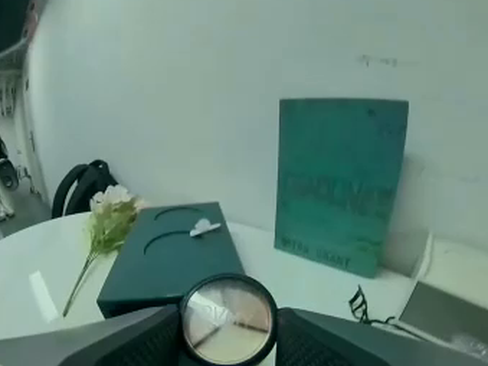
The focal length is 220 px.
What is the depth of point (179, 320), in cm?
8.8
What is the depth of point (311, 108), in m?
0.268
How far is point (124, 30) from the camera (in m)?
0.533
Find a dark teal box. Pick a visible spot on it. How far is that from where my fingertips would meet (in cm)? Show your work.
Where the fingertips would meet: at (219, 305), depth ≈ 10.7 cm
Dark teal box: at (160, 261), depth ≈ 23.9 cm
Ahead = object depth − fingertip depth = 23.9 − 10.7 = 13.2 cm
Right of the fingertips ≈ -7.6 cm
Down from the fingertips ≈ 1.4 cm
Straight-line distance = √(ahead² + right² + down²) = √(13.2² + (-7.6)² + 1.4²) = 15.3 cm
